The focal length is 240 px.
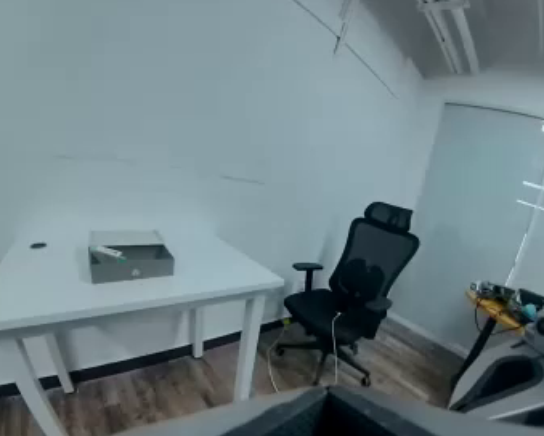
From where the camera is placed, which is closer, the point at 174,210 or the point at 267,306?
the point at 174,210

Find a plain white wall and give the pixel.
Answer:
(50, 72)

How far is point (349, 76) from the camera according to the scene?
160.0 cm

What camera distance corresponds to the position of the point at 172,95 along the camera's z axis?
1042mm

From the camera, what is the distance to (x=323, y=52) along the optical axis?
4.691 feet

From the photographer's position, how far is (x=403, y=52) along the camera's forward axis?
190.0 cm

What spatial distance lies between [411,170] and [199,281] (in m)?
2.334

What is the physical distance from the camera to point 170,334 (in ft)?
4.109

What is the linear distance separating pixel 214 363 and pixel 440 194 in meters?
2.379

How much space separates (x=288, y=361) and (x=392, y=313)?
4.651 ft

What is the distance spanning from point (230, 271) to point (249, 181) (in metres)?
0.648

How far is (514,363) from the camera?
0.114m

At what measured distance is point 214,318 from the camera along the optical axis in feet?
4.638

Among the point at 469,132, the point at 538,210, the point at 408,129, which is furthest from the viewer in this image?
the point at 408,129

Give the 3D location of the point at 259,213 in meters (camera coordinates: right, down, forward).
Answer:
(-0.076, -0.025, 1.457)

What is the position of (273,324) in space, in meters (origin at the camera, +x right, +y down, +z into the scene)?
(-0.009, 0.818, 1.755)

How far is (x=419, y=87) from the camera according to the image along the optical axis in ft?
7.159
